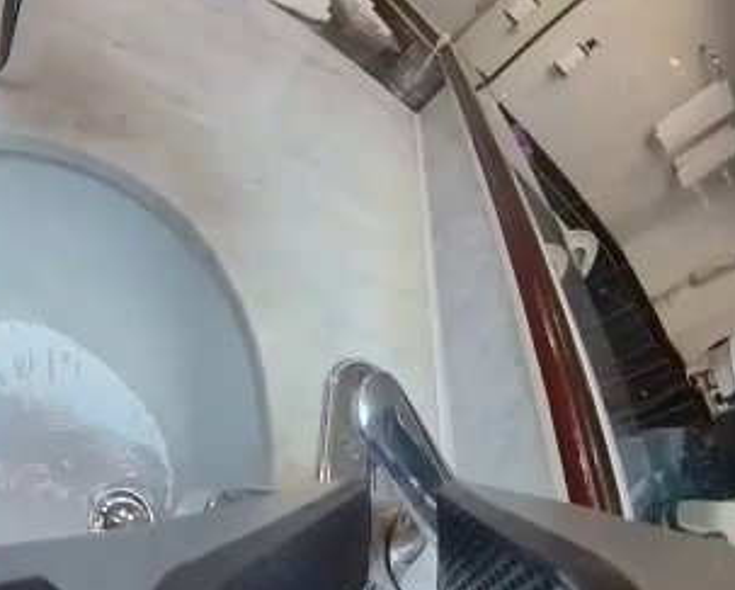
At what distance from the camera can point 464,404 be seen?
0.983 feet

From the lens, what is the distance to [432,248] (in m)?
0.45

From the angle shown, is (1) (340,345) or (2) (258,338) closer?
(2) (258,338)

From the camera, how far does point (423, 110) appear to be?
2.416 feet

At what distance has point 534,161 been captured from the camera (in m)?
1.34

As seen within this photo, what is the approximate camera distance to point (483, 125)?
19.54 inches

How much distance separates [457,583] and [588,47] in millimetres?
1457

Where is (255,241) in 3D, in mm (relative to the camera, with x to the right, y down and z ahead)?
(-89, -42, 288)

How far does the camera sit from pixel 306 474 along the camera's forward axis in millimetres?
213

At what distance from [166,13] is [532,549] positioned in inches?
22.55

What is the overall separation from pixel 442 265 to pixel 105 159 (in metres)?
0.34

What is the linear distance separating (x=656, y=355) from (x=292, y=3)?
1.88m

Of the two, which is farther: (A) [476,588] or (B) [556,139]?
(B) [556,139]

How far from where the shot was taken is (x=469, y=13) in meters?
1.02

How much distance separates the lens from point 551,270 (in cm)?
29.2

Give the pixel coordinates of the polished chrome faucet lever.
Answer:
(377,413)

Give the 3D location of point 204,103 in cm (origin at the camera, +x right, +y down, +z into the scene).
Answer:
(-16.4, -18.9, 32.9)
